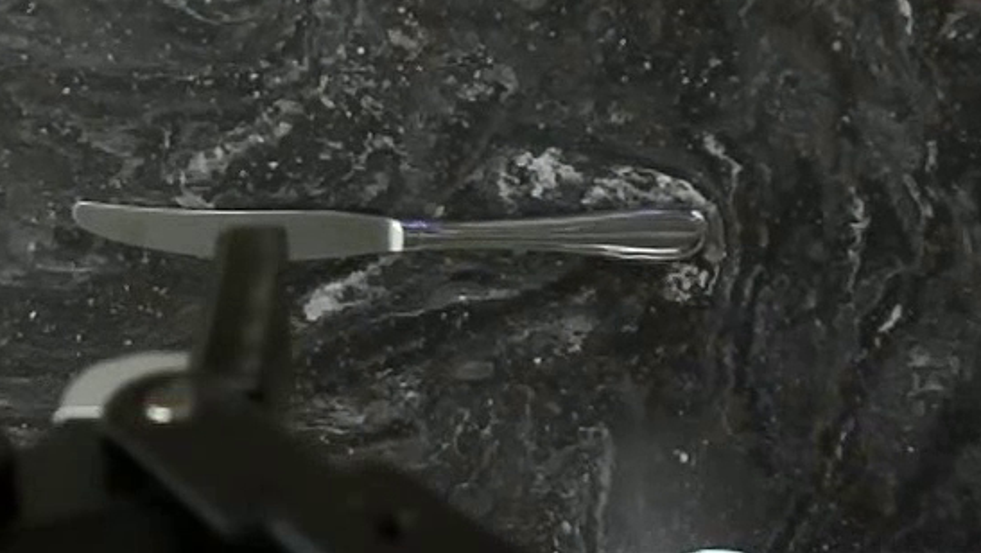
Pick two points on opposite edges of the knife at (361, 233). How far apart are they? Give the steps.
True size ≈ 22.7 cm
Endpoints: (84, 229), (707, 239)
Apparent size = sqrt((707 - 84)^2 + (239 - 229)^2) = 623 px
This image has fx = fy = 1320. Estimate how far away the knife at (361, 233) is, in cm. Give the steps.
Depth = focal length * true size / apparent size = 1320 * 22.7 / 623 = 48.1 cm
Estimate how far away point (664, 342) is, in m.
0.508
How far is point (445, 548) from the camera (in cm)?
9.0
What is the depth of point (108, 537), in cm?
11.2
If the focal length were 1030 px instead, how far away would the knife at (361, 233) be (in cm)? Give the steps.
Depth = focal length * true size / apparent size = 1030 * 22.7 / 623 = 37.5 cm
